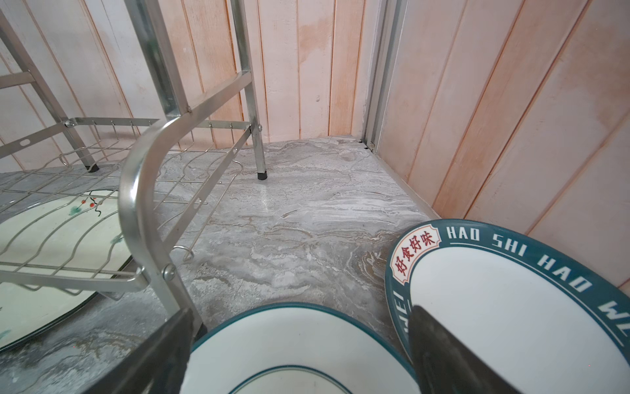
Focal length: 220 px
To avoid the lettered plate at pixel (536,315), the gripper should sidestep left.
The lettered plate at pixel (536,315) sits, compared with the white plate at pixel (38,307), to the right in the photo.
